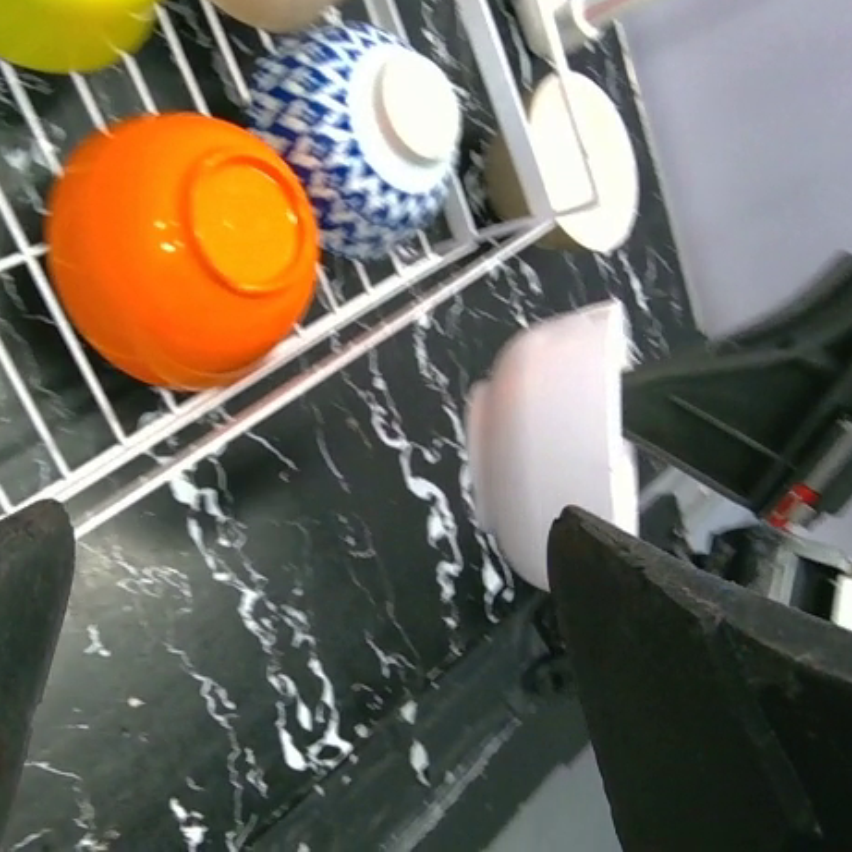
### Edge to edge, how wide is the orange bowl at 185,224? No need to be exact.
10 cm.

